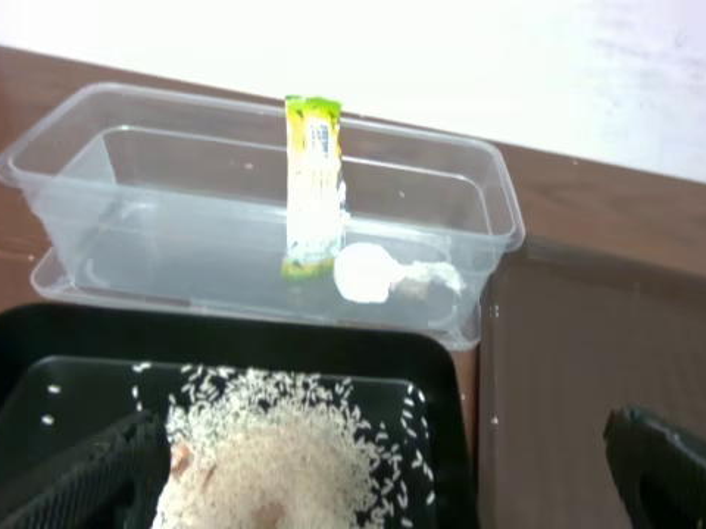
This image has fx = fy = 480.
What distance is the point at column 330, row 71 from the camera at? (in centimetres)
Answer:
58.8
Estimate how far from the lens the point at column 505, row 360 is. (in centimetres)
Answer:
34.9
Tell me how far into the scene the point at column 203, row 459 sits, measured from the camera. (in centimetres)
Answer:
27.1
In this picture, how far from the camera is the point at column 672, row 178? (in centimetres)
Answer:
60.3
